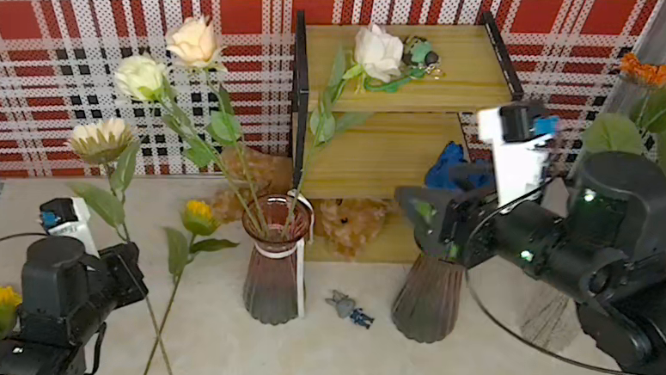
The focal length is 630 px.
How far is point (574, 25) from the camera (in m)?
1.030
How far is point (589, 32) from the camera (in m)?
1.041
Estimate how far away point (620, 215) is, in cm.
45.1
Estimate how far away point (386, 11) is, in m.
1.018
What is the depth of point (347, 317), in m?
1.031
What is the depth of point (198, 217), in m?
1.111
